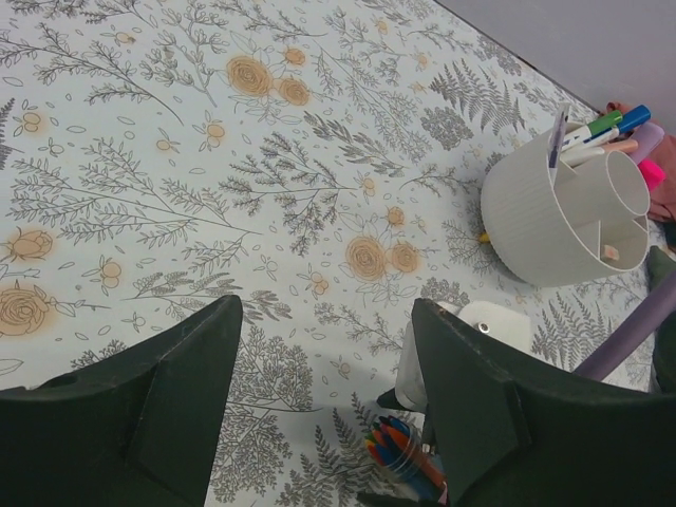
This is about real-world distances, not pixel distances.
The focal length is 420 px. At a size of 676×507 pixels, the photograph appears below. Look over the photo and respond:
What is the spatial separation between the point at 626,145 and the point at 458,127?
0.160m

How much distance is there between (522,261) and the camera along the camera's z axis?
0.387 meters

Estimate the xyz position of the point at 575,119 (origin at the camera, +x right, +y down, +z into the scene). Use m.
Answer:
(0.356, -0.199, 0.594)

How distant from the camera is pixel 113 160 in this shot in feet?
0.906

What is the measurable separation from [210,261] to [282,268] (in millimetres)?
53

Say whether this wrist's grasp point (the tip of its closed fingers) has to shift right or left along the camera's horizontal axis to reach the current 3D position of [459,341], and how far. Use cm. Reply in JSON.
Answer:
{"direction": "right", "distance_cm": 3.3}

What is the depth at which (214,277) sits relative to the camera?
286 mm

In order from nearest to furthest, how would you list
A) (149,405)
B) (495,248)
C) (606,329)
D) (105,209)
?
(149,405) → (105,209) → (495,248) → (606,329)

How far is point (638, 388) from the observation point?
48.1 cm

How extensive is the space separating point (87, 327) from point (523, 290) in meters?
0.395

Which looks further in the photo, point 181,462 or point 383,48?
point 383,48

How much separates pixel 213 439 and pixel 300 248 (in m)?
0.213

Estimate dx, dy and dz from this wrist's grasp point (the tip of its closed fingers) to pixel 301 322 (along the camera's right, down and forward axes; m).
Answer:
(-0.019, 0.030, 0.157)

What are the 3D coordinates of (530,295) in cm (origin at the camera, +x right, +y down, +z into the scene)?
(21.3, 4.0, 43.7)

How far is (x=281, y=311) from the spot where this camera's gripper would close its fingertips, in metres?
0.158

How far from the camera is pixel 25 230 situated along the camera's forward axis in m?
0.242

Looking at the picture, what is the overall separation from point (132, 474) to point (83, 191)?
240 mm

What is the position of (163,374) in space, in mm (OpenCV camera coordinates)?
(-34, 24, 84)

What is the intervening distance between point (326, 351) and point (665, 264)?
0.526 metres

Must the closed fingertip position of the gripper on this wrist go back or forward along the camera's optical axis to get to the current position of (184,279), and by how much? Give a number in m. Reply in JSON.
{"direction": "forward", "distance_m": 0.127}

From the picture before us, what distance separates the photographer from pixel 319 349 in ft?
1.007

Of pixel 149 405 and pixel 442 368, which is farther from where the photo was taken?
pixel 442 368

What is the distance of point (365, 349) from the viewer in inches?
12.81

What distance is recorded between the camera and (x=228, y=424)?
10.37 inches

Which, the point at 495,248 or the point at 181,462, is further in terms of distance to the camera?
the point at 495,248

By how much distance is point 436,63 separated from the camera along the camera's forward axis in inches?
18.72

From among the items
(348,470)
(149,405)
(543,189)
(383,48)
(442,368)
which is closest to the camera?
(149,405)
